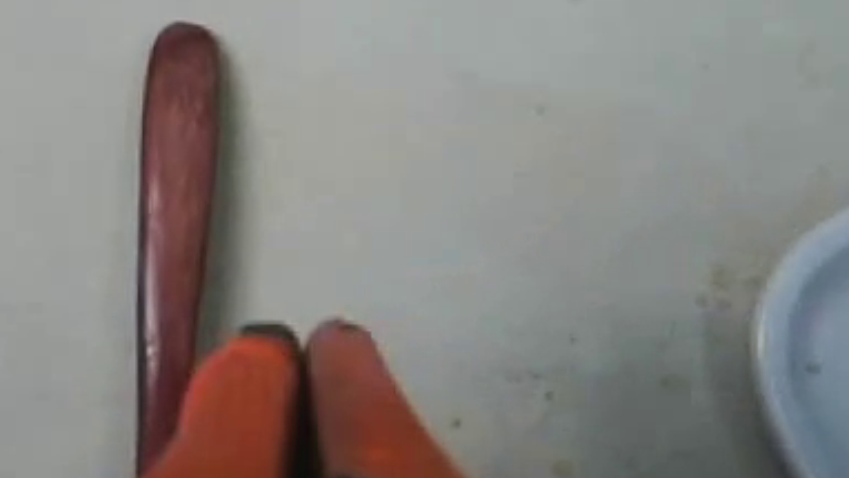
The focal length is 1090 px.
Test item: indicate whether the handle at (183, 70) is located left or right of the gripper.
Left.
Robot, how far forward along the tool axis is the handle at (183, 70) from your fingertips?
Approx. 3.8 inches.
